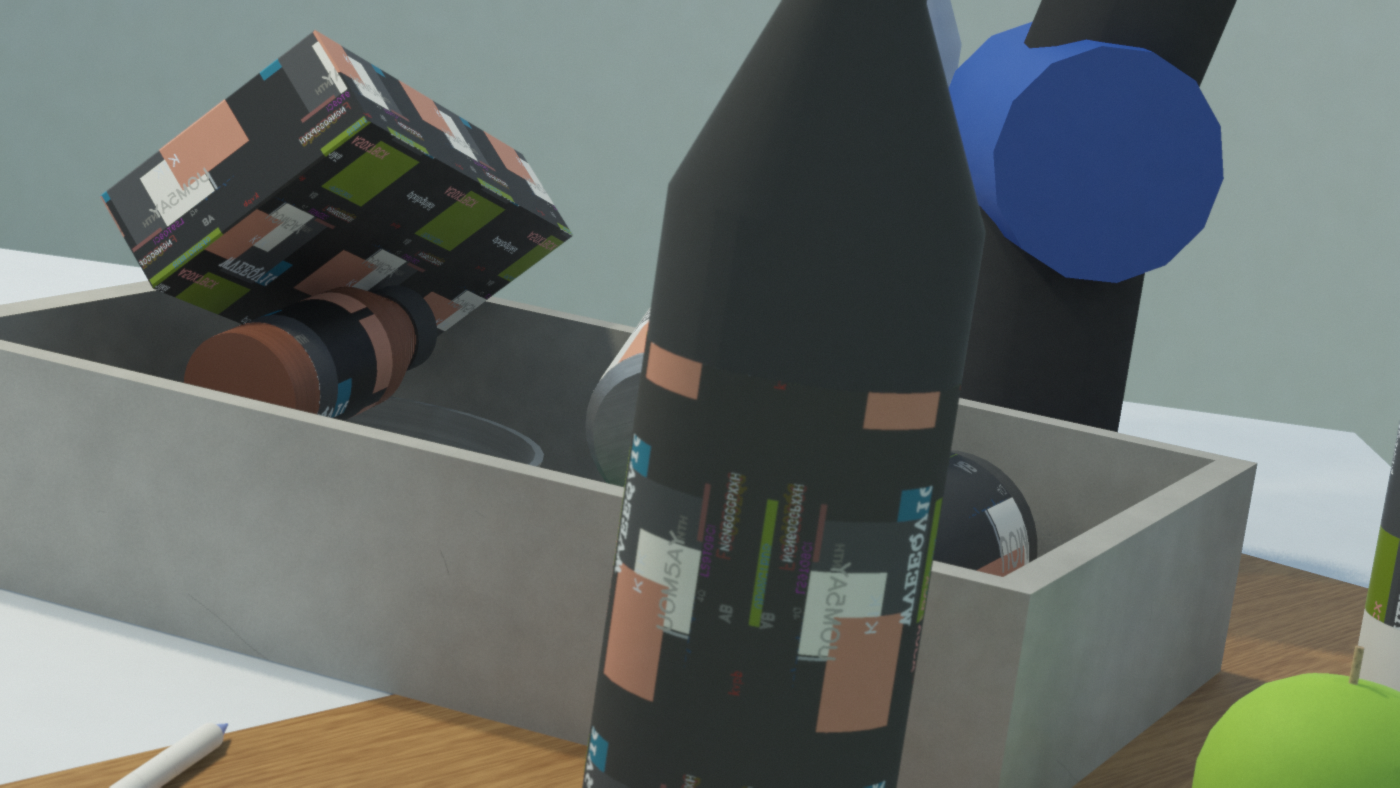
Estimate depth: the box located at (x=333, y=196). In inches, please. A rough figure will do. Tell me briefly.
Close to 43 inches.
Range to the bottle located at (x=322, y=351), in inches? A rough figure will do. Tell me briefly.
Depth: 43 inches.
Given 100 inches, is the spot at (x=16, y=333) nearer the camera than that? (Y/N)
Y
Say the depth of the spot at (x=149, y=187). In inches, please. A rough figure will do. Tell me briefly.
The spot at (x=149, y=187) sits about 43 inches away.
